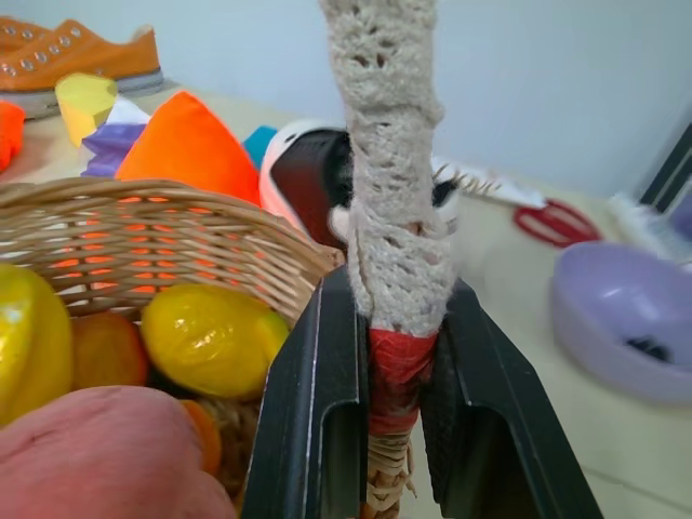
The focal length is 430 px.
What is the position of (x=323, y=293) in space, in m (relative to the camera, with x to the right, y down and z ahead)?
(-0.003, 0.006, 0.070)

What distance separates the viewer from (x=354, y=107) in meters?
0.062

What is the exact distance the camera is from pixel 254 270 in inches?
8.73

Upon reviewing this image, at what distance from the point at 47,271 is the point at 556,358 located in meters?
0.312

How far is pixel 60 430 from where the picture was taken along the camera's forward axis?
4.37 inches

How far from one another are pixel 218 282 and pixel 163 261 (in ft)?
0.102

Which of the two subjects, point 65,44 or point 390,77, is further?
point 65,44

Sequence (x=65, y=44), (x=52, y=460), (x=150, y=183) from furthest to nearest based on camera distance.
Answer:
1. (x=65, y=44)
2. (x=150, y=183)
3. (x=52, y=460)

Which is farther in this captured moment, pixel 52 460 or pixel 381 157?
pixel 52 460

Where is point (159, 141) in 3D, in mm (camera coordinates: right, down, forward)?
(-145, -95, 341)

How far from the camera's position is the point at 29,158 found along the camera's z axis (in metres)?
0.442

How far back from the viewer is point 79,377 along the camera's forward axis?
19.3cm

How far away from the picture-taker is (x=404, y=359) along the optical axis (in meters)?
0.067

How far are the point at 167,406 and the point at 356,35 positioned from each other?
11.2 cm

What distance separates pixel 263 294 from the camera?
0.733ft

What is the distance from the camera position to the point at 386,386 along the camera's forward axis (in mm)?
70

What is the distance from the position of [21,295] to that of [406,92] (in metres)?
0.194

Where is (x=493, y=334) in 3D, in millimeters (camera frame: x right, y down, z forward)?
(24, 12, 66)

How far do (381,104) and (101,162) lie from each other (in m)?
0.362

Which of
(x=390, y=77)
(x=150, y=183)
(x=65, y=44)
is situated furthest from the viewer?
(x=65, y=44)

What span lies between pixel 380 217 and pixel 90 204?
18.9cm

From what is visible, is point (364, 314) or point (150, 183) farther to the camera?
point (150, 183)

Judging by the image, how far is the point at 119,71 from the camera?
576 mm
